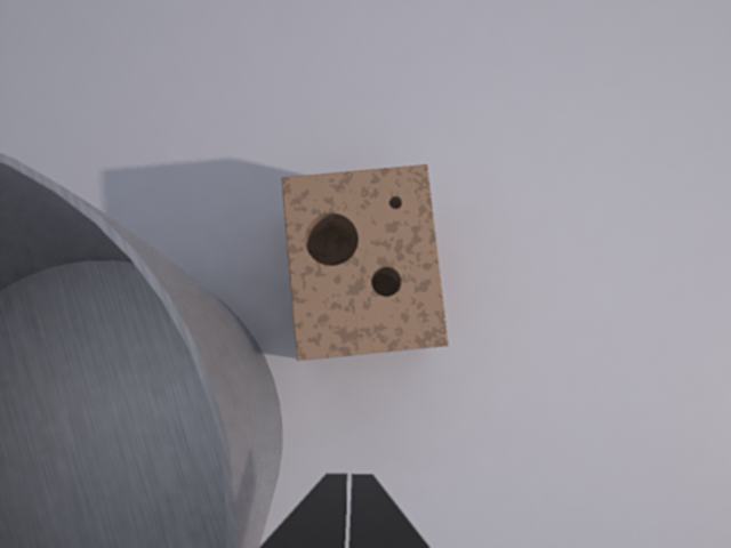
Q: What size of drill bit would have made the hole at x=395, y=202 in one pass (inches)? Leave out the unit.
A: 0.2
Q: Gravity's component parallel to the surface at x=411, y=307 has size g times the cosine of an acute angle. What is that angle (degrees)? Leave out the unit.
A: 90
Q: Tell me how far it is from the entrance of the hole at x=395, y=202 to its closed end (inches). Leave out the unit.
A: 0.2
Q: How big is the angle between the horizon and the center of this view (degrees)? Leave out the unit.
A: 83
